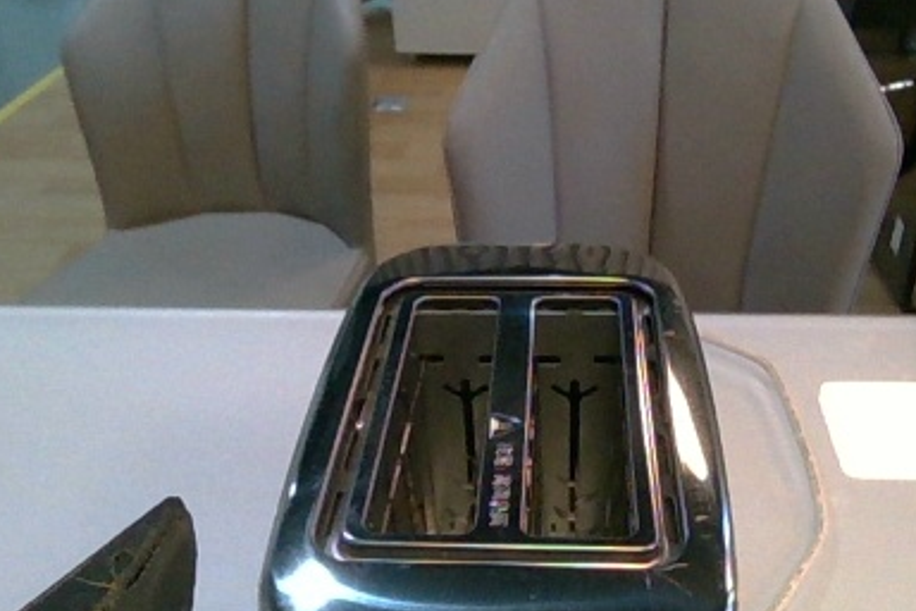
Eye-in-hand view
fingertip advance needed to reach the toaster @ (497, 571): 0.14 m
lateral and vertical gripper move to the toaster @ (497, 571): 0.01 m to the left, 0.14 m down
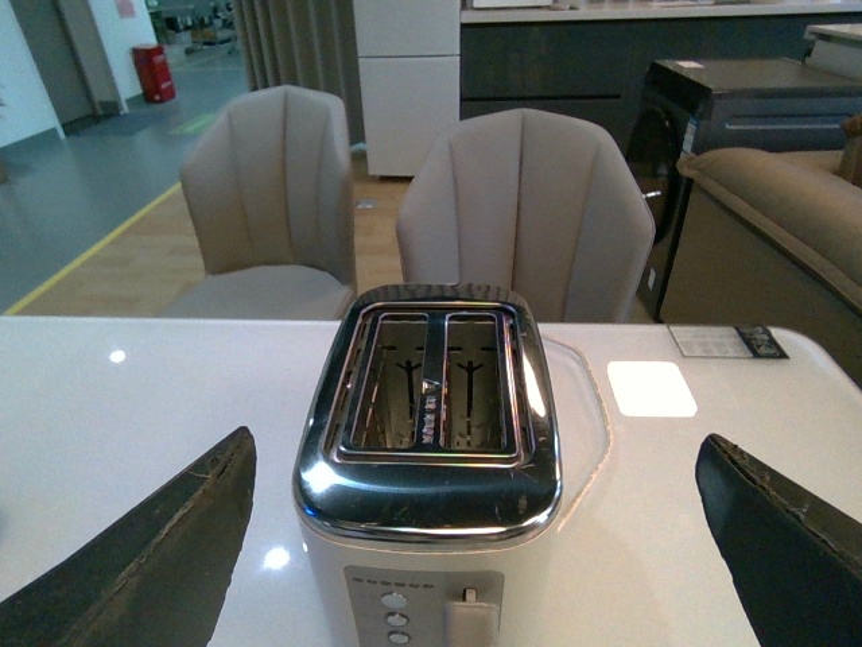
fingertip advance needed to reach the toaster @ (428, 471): 0.14 m
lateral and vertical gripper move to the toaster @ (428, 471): 0.01 m to the left, 0.14 m down
